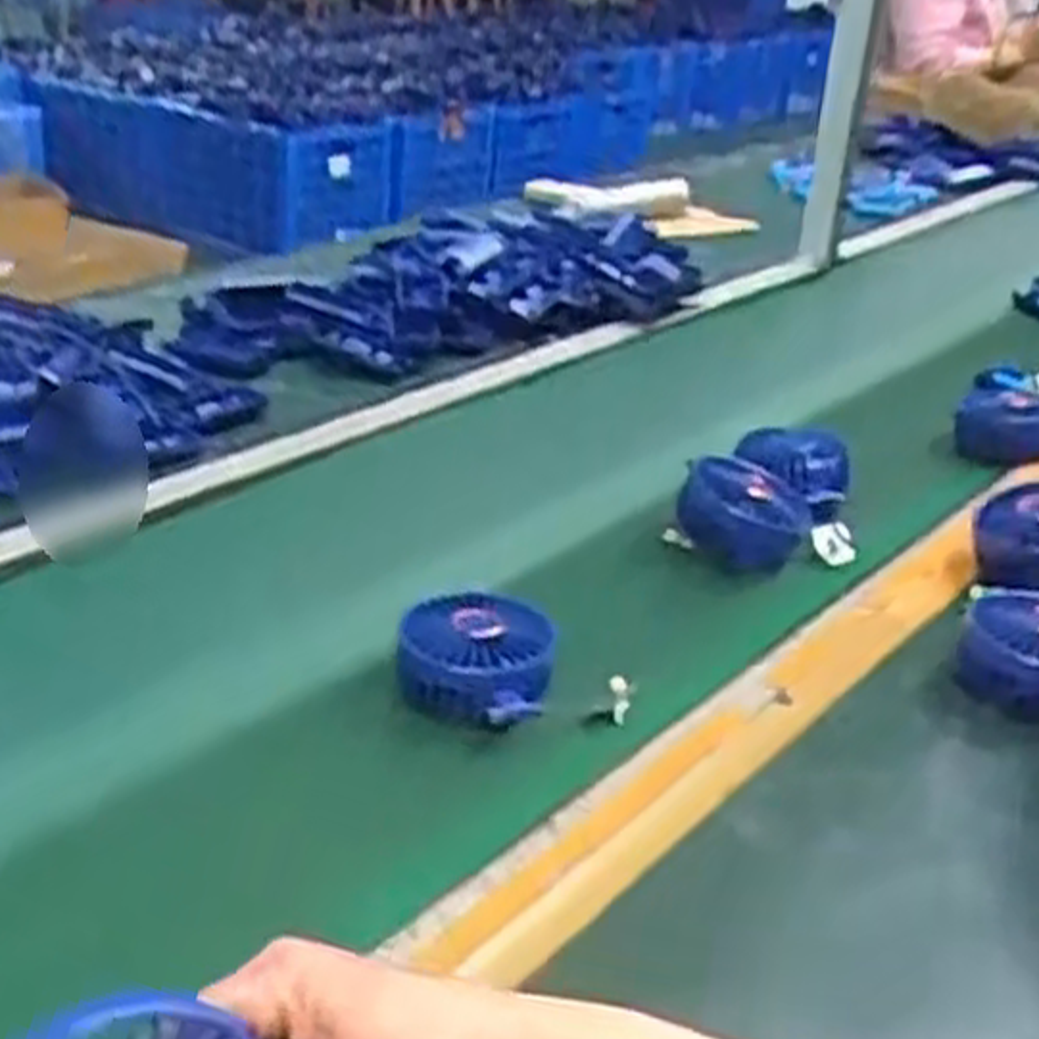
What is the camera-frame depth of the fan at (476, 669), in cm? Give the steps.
Edges: (395, 660), (554, 660)
Real size across the view ≈ 9.0 cm
Size in the image = 554 − 395 = 159 px
Focal length ≈ 1410 px
Distance from the camera = focal length × real size / size in the image = 1410 × 9.0 / 159 = 79.8 cm
